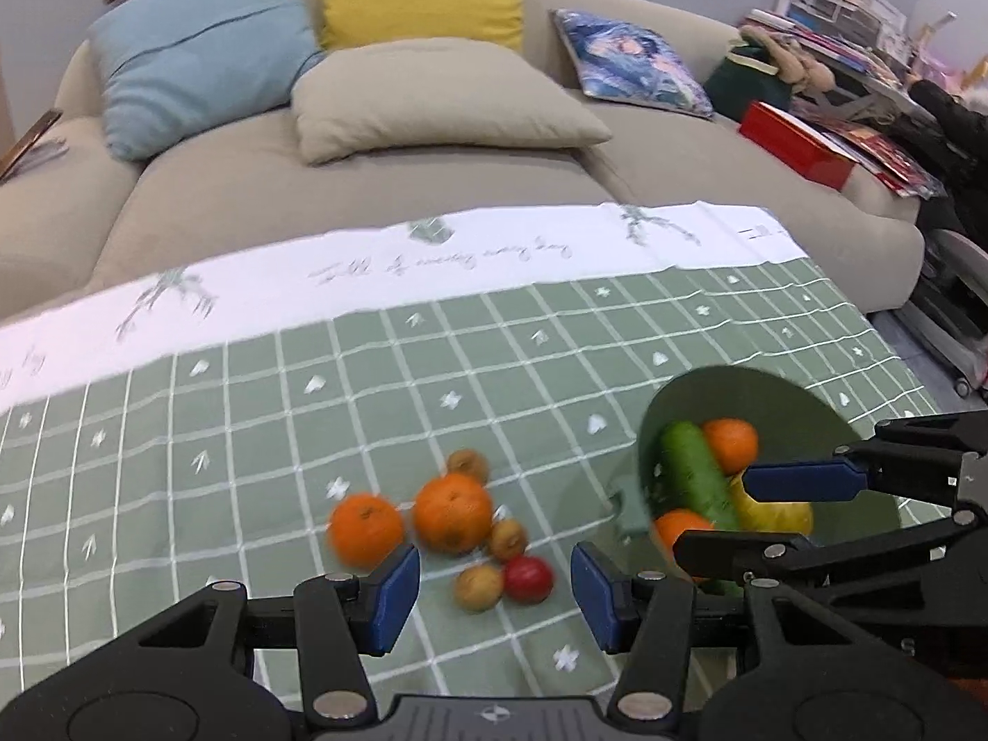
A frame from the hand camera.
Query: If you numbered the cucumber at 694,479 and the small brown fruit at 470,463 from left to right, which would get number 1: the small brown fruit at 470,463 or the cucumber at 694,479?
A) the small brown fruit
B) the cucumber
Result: A) the small brown fruit
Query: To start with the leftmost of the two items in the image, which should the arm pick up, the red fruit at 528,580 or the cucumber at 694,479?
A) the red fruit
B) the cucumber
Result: A) the red fruit
